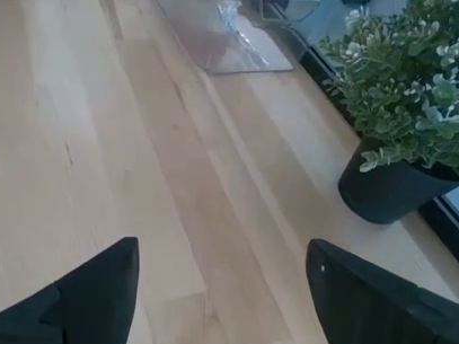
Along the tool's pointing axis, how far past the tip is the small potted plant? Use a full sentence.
Along where the gripper points, the separation between its tips and the small potted plant is 126mm.
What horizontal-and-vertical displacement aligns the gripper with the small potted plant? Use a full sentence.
To center the small potted plant on the tool axis, the gripper moves 136mm right and 47mm up.
